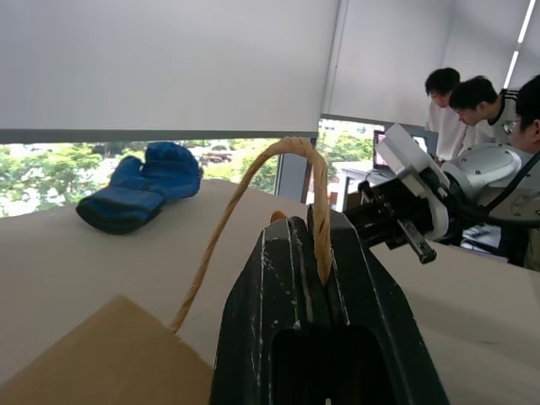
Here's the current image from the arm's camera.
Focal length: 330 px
1. Is the surface at (410, 223) set back farther from the camera than the surface at (332, 272)? Yes or no?
Yes.
2. Which of the surface at (331, 49) or the surface at (375, 213) is the shorter distance from the camera? Reply in plain English.
The surface at (375, 213).
3. Say how much deeper the surface at (391, 237) sits than the surface at (302, 247). Reply in plain English.
by 20.9 cm
